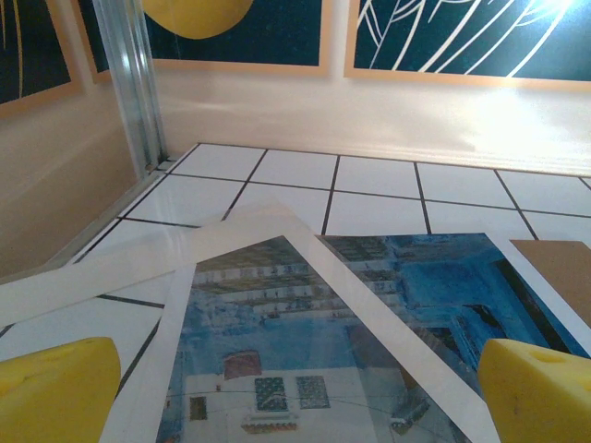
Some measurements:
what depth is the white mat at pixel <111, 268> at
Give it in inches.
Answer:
11.8 inches
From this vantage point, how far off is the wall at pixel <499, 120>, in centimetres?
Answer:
43.5 centimetres
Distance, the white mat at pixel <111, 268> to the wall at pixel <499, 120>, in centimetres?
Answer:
44.9 centimetres
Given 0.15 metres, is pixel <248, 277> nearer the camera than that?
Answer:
no
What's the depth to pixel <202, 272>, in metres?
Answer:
0.296 metres
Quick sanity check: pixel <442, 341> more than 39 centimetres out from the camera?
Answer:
no
